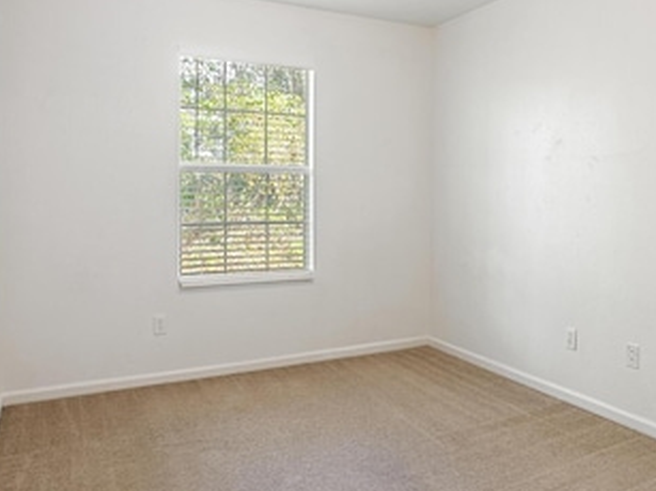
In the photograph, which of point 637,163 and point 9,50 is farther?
point 9,50

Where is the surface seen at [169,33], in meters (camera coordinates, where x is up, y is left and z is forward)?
(1.39, 1.01, 4.01)

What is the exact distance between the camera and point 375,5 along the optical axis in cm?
426

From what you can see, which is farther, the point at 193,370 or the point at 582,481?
the point at 193,370

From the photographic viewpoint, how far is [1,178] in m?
3.69

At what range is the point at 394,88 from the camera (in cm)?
469

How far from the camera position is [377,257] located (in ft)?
15.6

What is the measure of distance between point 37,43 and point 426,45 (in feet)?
8.98

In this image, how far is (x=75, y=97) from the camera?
12.6 feet

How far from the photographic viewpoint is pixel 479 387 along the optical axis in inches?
153

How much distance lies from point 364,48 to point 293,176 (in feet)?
3.68

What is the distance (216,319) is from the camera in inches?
169

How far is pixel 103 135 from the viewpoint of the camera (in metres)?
3.92

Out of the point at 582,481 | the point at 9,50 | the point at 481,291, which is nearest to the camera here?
the point at 582,481

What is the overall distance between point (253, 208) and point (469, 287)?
1.66 m

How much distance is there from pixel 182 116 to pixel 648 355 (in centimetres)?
315

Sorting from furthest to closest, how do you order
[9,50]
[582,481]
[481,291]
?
[481,291]
[9,50]
[582,481]

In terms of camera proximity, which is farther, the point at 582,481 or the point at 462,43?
the point at 462,43

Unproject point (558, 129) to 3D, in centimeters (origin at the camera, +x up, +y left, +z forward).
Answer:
(71, -140, 356)

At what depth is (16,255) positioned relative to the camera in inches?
149

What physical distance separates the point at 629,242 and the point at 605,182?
357mm

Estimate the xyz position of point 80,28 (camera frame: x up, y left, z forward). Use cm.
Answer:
(132, 148, 380)

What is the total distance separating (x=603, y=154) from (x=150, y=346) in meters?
3.01
